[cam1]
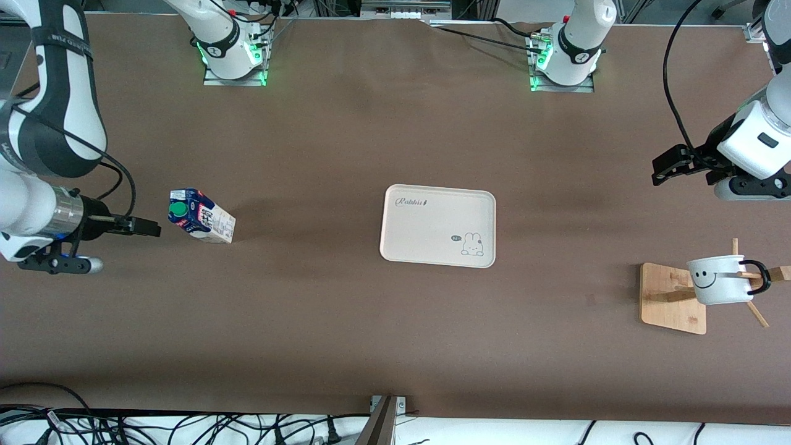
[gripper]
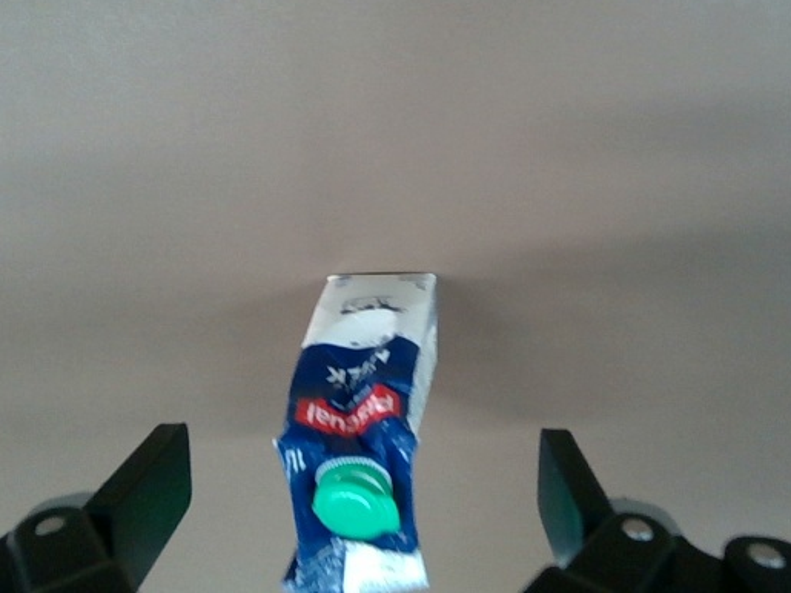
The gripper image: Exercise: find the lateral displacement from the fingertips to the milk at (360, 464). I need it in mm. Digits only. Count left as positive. 8
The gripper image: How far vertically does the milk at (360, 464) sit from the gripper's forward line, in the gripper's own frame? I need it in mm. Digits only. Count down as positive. 45
